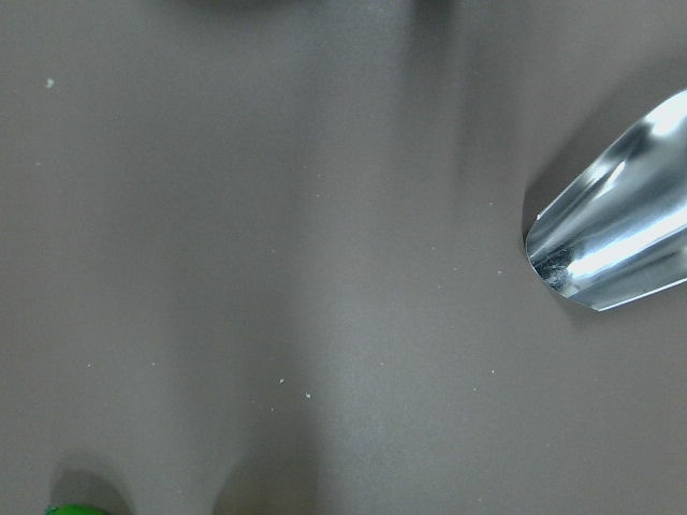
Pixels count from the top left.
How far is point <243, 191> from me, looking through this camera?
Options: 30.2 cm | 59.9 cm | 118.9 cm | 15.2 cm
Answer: 30.2 cm
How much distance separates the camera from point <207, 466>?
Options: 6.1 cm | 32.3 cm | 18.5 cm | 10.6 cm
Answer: 32.3 cm
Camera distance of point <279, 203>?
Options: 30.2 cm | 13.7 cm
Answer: 30.2 cm
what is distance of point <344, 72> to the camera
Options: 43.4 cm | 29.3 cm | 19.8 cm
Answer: 29.3 cm
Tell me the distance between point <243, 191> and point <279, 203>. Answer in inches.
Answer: 0.9 in
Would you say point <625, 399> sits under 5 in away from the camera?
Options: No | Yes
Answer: No
